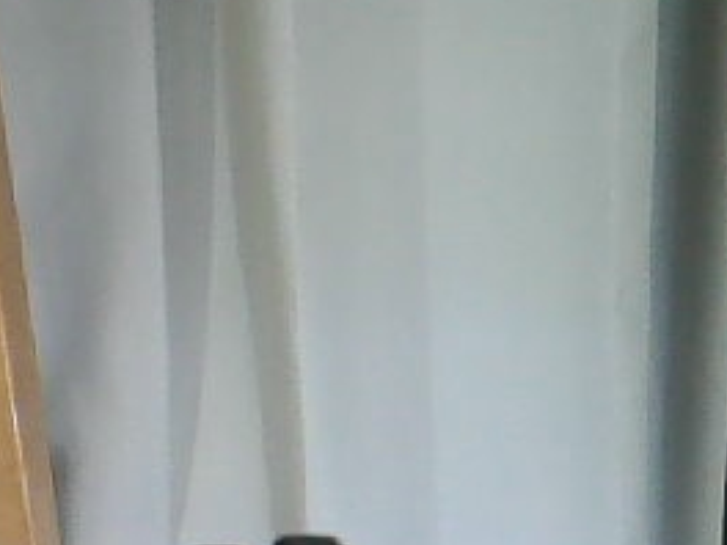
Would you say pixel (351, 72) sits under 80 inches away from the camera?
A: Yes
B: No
A: Yes

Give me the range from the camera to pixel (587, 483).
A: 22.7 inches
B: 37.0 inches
B: 37.0 inches

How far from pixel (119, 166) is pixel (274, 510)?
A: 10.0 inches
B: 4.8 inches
A: 10.0 inches

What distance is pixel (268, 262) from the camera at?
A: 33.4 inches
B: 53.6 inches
A: 33.4 inches

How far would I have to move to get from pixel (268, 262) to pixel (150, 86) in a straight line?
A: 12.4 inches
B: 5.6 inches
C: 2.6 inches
B: 5.6 inches

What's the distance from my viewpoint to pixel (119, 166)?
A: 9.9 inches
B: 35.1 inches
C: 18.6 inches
B: 35.1 inches

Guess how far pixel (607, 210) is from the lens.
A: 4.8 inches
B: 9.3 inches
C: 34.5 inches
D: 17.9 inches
C: 34.5 inches

